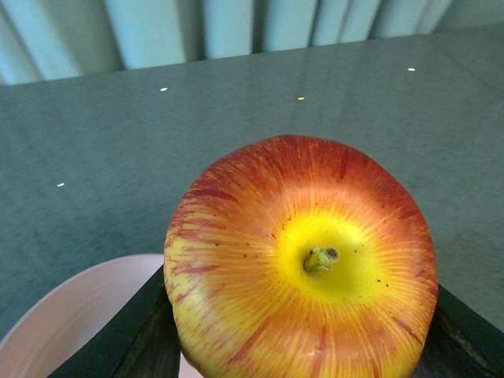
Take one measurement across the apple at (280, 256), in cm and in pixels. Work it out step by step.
True span ~ 6.3 cm
Opposite edges: (164, 256), (434, 256)
Span in the image = 434 - 164 = 270 px
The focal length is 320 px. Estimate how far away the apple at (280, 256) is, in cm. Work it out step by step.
Depth = focal length * true span / span in the image = 320 * 6.3 / 270 = 7.5 cm
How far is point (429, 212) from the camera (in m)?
0.349
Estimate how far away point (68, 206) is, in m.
0.316
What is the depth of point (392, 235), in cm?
7.2
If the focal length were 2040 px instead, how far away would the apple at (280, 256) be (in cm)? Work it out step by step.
Depth = focal length * true span / span in the image = 2040 * 6.3 / 270 = 47.6 cm
